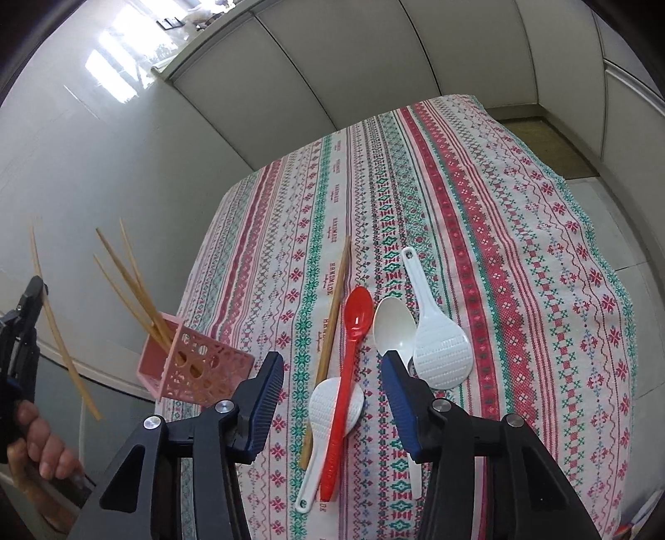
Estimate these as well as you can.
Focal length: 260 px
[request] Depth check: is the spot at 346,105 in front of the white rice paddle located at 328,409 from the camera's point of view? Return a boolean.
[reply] False
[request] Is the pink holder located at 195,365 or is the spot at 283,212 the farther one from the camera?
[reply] spot at 283,212
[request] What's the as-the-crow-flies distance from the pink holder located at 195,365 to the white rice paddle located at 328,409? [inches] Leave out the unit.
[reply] 5.0
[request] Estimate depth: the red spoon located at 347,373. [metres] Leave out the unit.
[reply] 0.205
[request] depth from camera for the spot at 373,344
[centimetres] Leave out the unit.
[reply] 21.5
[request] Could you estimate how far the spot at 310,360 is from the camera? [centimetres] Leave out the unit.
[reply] 23.9
